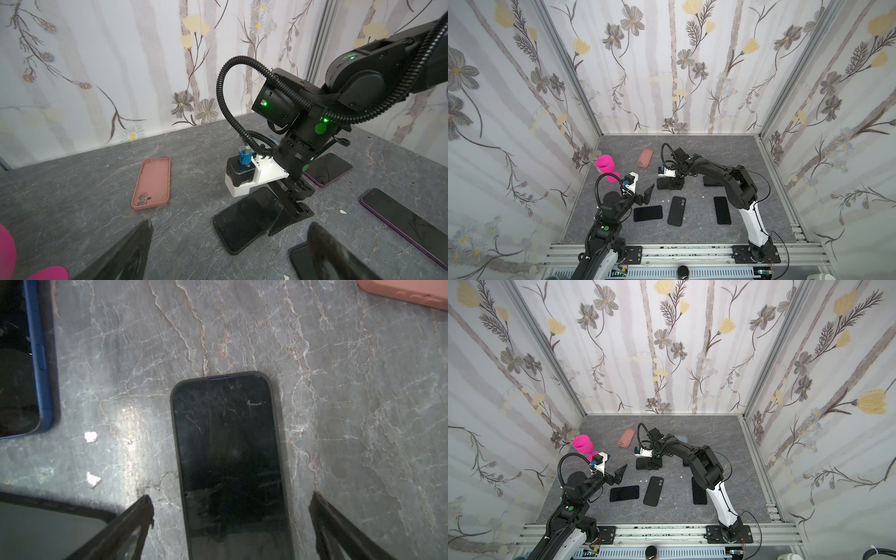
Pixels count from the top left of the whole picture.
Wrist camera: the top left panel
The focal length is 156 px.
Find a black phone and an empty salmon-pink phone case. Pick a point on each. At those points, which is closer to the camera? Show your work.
Black phone: at (244, 221), depth ≈ 30.9 cm
Empty salmon-pink phone case: at (152, 183), depth ≈ 38.3 cm
Comparison: 30.9 < 38.3
Closer to the camera: black phone
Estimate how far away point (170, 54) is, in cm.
50.8
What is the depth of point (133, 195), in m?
0.344
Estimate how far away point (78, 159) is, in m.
0.442
